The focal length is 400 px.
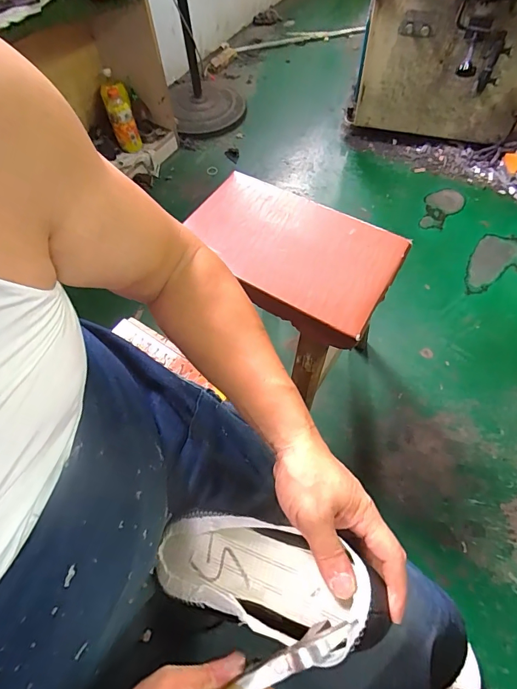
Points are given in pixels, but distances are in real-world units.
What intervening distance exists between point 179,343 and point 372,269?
0.386 meters

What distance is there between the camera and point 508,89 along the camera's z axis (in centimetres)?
135.0

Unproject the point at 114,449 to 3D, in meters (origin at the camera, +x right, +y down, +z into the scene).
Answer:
(-0.118, 0.085, 0.340)

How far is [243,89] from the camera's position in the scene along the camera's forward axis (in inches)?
73.73

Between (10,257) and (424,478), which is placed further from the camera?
(424,478)

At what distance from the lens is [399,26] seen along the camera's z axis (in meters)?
1.260

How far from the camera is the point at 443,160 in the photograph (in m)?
1.540

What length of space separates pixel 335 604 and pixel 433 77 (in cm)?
167.5

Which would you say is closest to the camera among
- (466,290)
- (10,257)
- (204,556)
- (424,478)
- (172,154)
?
(10,257)

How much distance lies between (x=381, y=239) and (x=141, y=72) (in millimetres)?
1336

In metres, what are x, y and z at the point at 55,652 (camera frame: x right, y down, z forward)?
(-0.137, 0.207, 0.294)

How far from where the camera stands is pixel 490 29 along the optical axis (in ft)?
3.973

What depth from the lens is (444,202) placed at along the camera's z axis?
142.0 cm

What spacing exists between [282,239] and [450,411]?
67.8 cm

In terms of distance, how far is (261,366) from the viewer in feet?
1.218

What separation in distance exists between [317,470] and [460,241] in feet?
4.199

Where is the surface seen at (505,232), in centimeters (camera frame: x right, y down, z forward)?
(85.1, -38.8, 134.8)

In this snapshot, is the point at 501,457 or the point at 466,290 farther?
the point at 466,290

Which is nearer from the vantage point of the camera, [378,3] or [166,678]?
[166,678]

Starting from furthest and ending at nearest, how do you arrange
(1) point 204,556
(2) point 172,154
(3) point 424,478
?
1. (2) point 172,154
2. (3) point 424,478
3. (1) point 204,556

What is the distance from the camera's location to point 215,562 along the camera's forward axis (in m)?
0.381

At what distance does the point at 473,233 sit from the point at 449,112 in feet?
1.687

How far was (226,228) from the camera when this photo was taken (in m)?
0.715
